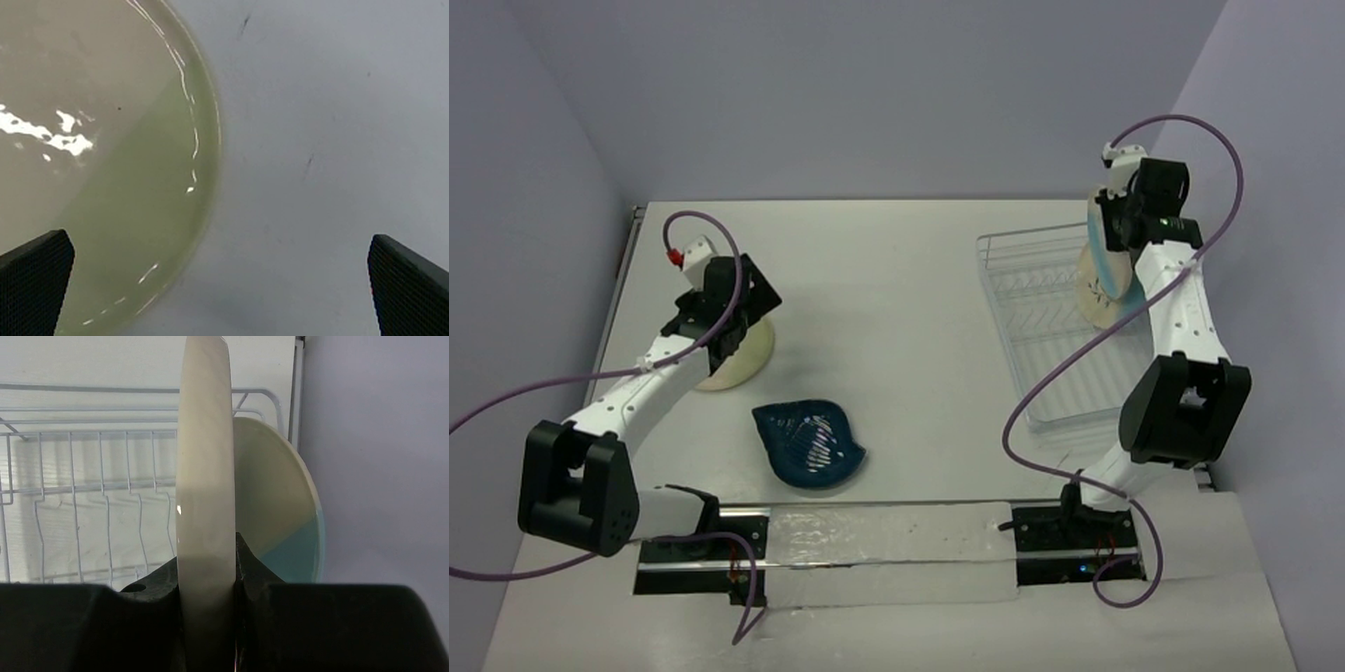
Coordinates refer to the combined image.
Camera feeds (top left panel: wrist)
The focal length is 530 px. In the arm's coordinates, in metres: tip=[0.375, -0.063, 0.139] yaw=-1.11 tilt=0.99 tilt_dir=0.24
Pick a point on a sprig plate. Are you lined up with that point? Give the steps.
Sprig plate: at (12, 56)
Where the gripper would land if lowered straight down: (152, 232)
Offset right in the picture ≈ -0.070 m
Offset up in the picture ≈ 0.085 m
Picture right, in the arm's axes = (cos(yaw), sin(yaw)) = (cos(-1.11), sin(-1.11)) = (0.445, -0.896)
Picture up, in the arm's axes = (-sin(yaw), cos(yaw)) = (0.896, 0.445)
Move = offset right × picture right + offset up × picture up = -0.070 × (0.445, -0.896) + 0.085 × (0.896, 0.445) = (0.045, 0.101) m
Target = tip + move = (0.375, -0.063) + (0.045, 0.101) = (0.420, 0.038) m
Distance to move = √(0.045² + 0.101²) = 0.111 m
Lined up (within 0.02 m)? 0.111 ≥ 0.02, so no
